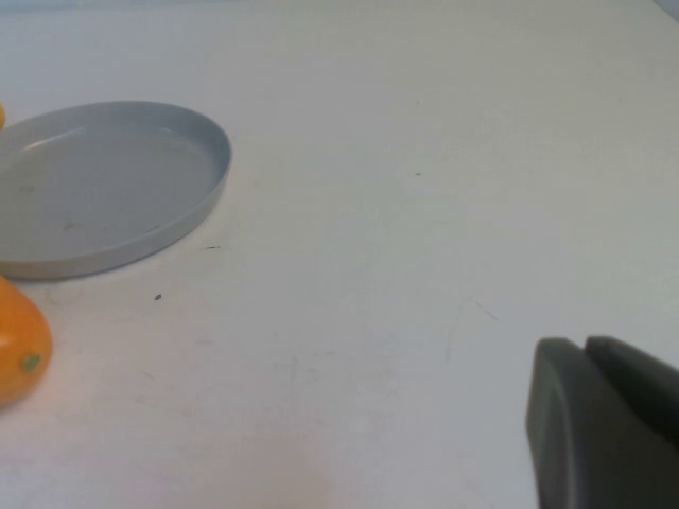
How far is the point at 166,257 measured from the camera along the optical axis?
1.237 ft

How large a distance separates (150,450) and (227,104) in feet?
1.103

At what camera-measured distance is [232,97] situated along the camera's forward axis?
54.5cm

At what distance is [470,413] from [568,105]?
328mm

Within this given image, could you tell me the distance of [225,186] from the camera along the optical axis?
0.436 metres

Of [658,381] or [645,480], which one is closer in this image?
[645,480]

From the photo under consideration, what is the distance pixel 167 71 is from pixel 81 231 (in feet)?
0.829

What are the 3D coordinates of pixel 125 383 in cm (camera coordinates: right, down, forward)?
(-9.9, 5.4, 30.3)

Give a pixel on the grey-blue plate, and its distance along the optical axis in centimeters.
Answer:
(107, 186), 43.1 centimeters

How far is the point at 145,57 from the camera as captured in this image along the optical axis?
24.31 inches

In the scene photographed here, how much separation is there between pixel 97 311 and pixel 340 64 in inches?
13.92

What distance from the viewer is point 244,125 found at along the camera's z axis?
1.655 feet

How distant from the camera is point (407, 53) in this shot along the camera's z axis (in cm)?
61.2

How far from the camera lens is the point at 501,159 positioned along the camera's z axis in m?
0.454

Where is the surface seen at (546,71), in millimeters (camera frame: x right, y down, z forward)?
(184, -173, 571)

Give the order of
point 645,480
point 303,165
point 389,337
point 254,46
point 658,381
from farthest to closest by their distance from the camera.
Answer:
point 254,46 → point 303,165 → point 389,337 → point 658,381 → point 645,480

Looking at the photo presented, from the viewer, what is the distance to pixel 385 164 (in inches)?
17.80

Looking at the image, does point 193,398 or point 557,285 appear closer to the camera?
point 193,398
